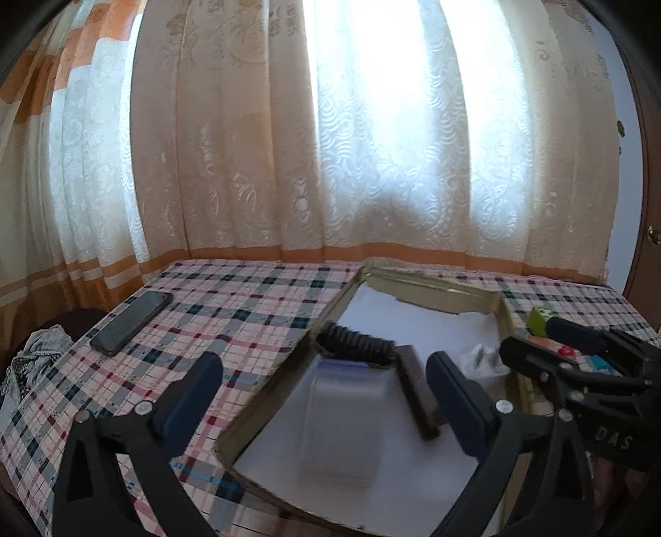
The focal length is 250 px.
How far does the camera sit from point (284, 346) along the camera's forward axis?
27.8 cm

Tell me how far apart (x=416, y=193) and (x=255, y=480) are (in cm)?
45.2

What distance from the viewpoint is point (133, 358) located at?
240 millimetres

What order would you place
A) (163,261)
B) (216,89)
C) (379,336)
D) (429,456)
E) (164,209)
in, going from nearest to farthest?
(429,456), (379,336), (216,89), (164,209), (163,261)

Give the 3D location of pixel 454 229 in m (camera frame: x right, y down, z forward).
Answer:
(0.239, -0.098, 0.409)

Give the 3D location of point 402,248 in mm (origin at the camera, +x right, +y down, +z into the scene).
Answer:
(152, -66, 465)

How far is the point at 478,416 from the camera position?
0.203 feet

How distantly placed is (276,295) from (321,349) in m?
0.18

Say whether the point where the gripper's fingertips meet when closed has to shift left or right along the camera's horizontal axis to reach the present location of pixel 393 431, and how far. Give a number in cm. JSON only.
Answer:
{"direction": "right", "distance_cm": 5.5}

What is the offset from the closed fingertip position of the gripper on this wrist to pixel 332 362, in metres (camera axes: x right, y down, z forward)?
(0.009, 0.038, 0.094)

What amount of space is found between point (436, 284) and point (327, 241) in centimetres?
22.2

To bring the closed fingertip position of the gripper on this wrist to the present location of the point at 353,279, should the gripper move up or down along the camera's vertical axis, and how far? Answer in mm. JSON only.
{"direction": "up", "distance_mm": 38}

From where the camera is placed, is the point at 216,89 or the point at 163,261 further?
the point at 163,261

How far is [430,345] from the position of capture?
0.842 ft

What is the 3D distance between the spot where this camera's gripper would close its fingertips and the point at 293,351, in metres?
0.07

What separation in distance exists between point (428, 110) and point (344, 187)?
202 mm

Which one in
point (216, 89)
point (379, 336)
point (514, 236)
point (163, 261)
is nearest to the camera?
point (379, 336)

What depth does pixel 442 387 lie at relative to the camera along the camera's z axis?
0.09 m

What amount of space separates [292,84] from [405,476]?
504 millimetres

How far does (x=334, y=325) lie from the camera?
0.708 feet

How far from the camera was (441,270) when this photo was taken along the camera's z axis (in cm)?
44.1

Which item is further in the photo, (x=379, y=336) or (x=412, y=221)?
(x=412, y=221)

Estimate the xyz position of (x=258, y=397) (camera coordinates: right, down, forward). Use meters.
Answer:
(-0.044, 0.079, 0.157)

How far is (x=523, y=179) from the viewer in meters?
0.32

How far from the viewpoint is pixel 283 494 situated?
122mm

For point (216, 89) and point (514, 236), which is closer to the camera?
point (216, 89)

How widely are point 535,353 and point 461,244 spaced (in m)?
0.37
